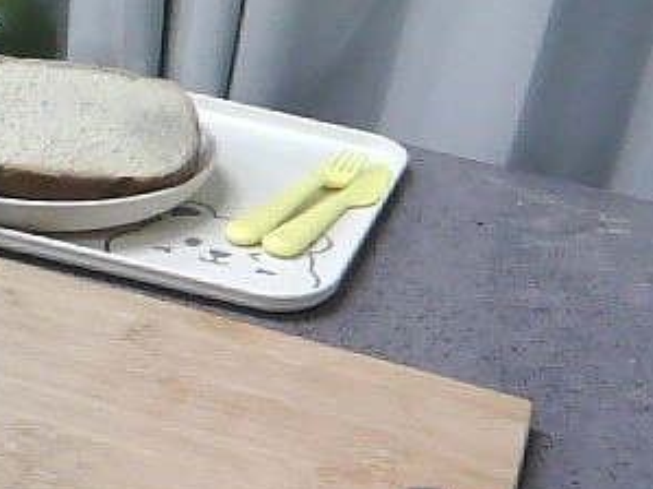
distance camera to pixel (241,256): 583 millimeters
pixel (267,27) z distance from camera: 805 millimeters
pixel (226,483) observed depth: 385 millimeters
pixel (597,359) depth: 541 millimeters
